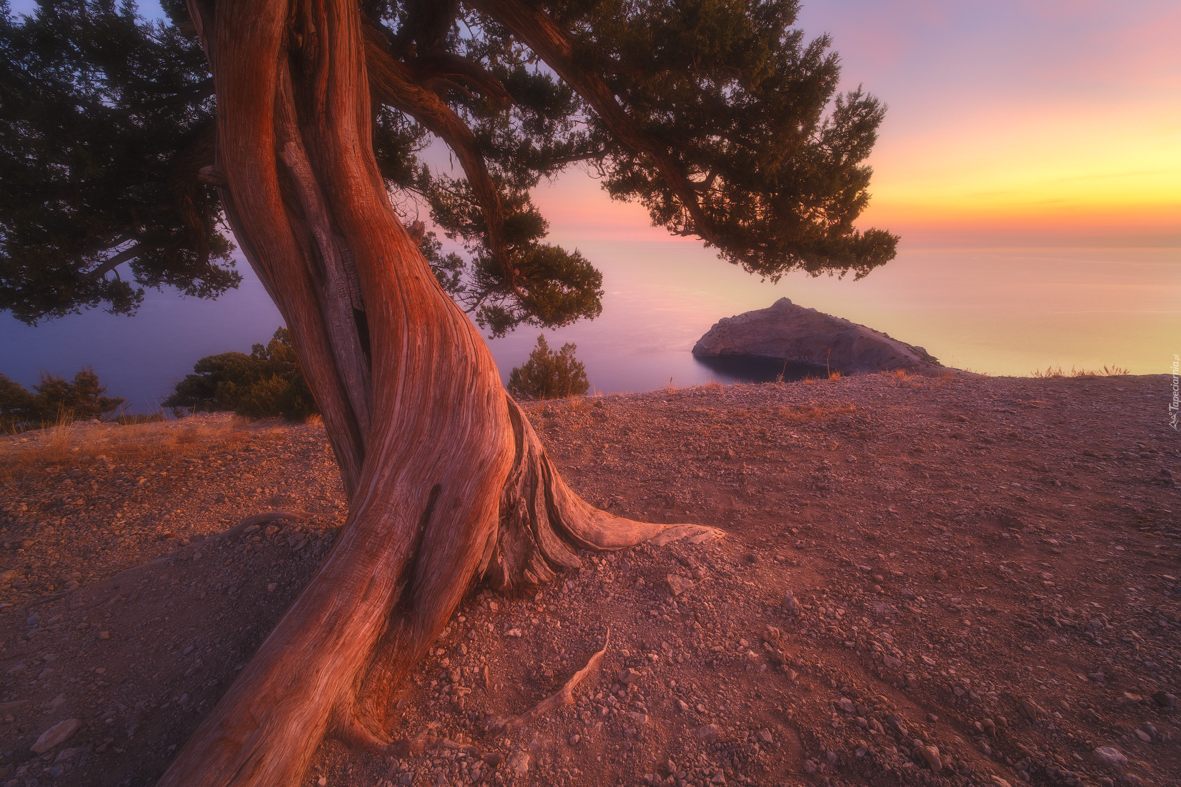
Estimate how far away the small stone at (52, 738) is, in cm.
220.3
